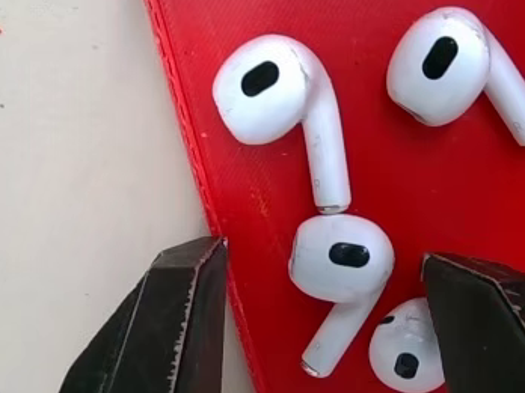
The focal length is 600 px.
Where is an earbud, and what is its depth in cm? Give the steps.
Pixel: (273, 86)
Opposite edges: (229, 56), (344, 156)
Span in the image = sqrt((344 - 229)^2 + (156 - 56)^2) = 152 px
Actual span ≈ 2.5 cm
Distance = focal length * actual span / span in the image = 600 * 2.5 / 152 = 9.9 cm
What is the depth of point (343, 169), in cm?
10.4
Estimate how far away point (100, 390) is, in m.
0.063
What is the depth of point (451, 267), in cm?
9.7
